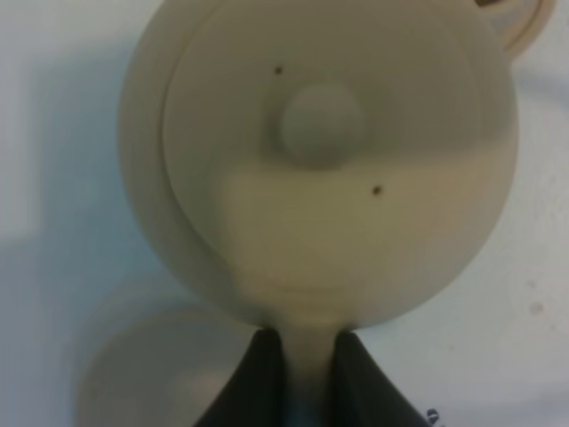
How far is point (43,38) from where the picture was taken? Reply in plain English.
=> Looks like 0.226 m.
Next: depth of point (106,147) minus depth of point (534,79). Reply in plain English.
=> That's about 0.043 m.
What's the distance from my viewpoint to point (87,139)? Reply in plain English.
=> Its depth is about 0.222 m.
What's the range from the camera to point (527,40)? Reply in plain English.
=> 0.175 m.
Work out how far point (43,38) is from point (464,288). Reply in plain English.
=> My estimate is 0.193 m.
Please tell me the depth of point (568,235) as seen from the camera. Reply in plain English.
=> About 0.175 m from the camera.
